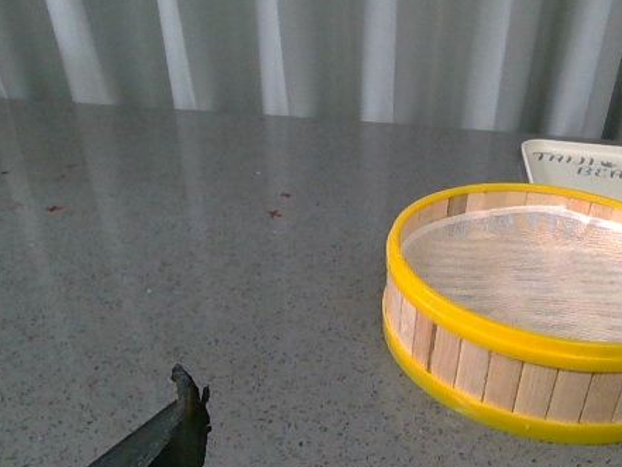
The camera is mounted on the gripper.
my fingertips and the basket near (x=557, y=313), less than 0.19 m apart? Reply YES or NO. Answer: NO
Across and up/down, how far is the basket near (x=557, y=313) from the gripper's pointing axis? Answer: right: 0.104 m; down: 0.126 m
